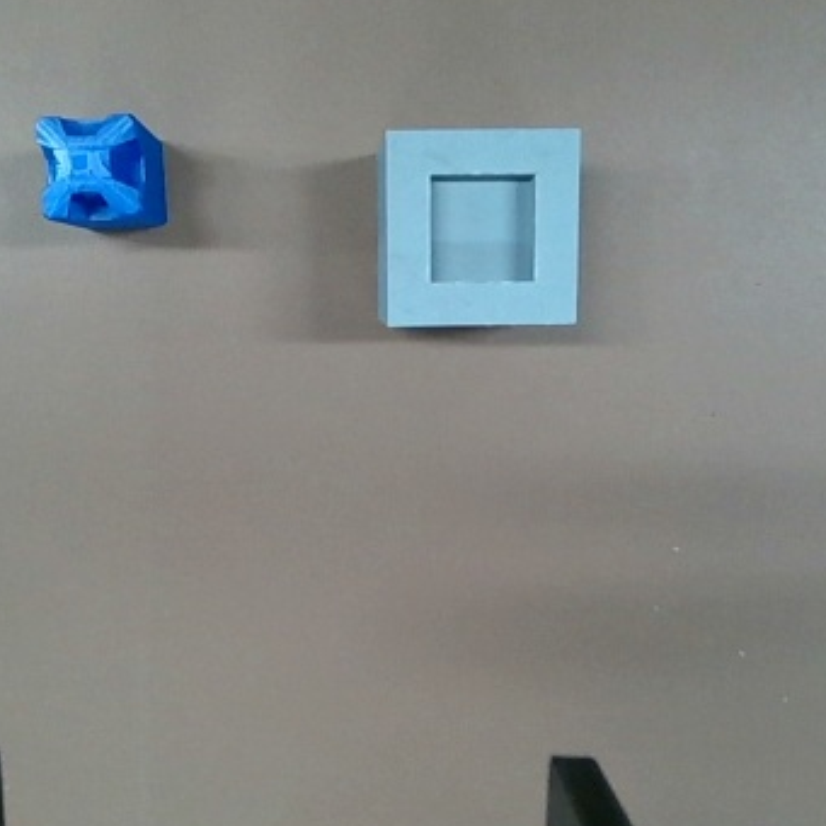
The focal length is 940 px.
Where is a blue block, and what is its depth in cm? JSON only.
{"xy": [480, 202], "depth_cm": 44.2}
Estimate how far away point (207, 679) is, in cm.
54.6
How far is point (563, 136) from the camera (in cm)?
43.0
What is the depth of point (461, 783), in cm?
56.3
